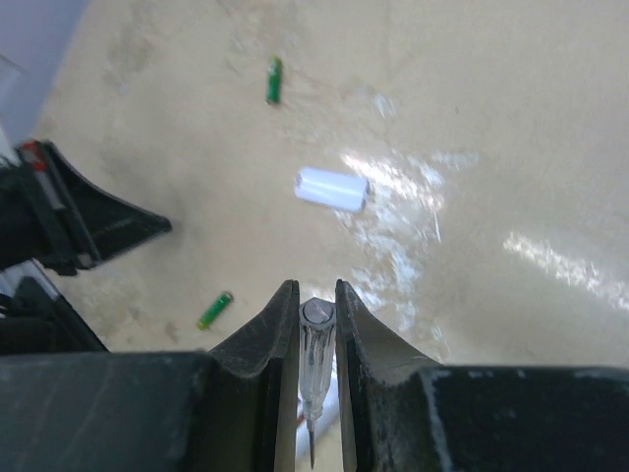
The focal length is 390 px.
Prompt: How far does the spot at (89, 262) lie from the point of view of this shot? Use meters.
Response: 0.280 m

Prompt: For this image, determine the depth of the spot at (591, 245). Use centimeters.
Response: 23.3 cm

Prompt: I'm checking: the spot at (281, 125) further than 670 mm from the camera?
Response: nope

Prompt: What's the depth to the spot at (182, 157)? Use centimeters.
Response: 40.2 cm

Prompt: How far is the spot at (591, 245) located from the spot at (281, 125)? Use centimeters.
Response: 25.6 cm

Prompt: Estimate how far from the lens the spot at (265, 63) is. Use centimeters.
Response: 36.7 cm

